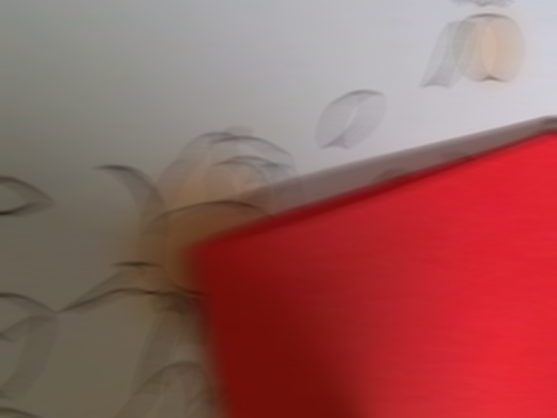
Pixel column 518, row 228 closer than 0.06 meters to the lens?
No
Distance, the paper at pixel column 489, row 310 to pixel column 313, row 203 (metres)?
0.035 meters
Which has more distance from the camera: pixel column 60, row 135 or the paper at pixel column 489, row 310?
The paper at pixel column 489, row 310
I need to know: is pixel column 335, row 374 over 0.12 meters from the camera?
No
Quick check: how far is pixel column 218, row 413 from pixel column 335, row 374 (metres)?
0.016 meters
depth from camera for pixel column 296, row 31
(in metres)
0.077 meters
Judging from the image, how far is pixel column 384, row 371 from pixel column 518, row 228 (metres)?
0.031 meters
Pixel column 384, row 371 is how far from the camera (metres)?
0.088 meters
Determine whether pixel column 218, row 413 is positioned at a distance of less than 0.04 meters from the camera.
No
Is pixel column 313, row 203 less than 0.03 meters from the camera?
No
